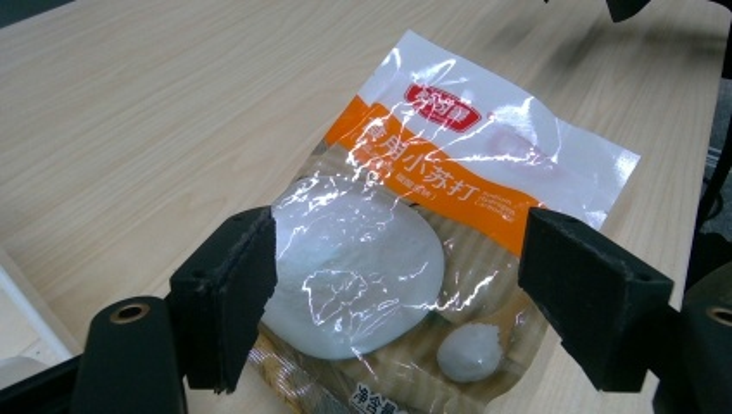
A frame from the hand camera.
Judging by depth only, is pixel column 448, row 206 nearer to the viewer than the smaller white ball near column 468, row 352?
No.

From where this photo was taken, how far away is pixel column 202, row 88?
The camera is 0.301 meters from pixel column 202, row 88.

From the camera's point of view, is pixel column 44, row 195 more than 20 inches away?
No.

